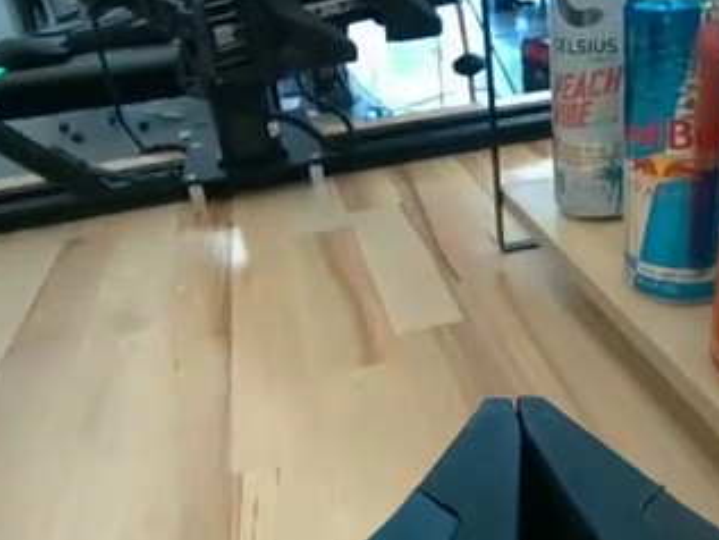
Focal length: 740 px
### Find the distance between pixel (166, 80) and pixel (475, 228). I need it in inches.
27.0

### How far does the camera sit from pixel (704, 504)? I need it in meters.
0.271

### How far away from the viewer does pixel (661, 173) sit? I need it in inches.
11.7

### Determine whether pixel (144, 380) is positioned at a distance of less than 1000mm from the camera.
yes

